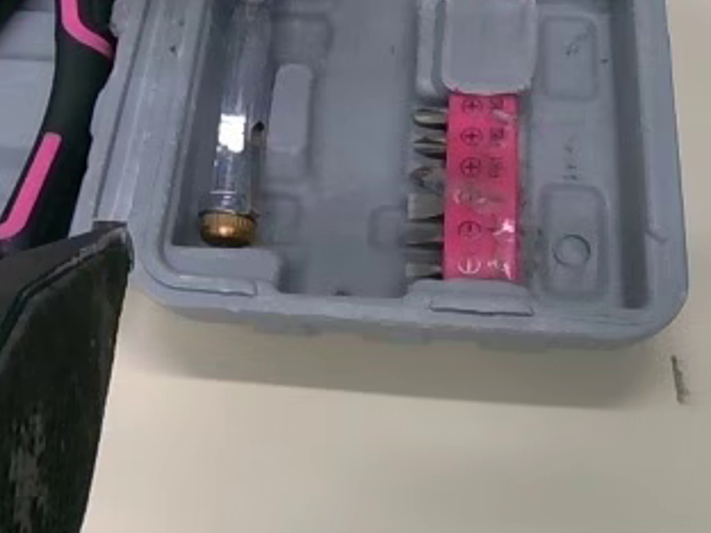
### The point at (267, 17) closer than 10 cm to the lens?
no

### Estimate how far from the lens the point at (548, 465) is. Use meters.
0.188

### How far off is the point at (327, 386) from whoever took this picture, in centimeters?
19.5

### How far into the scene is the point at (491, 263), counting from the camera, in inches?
7.6

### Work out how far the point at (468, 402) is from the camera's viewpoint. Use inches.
7.6

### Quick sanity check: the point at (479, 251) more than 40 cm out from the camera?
no

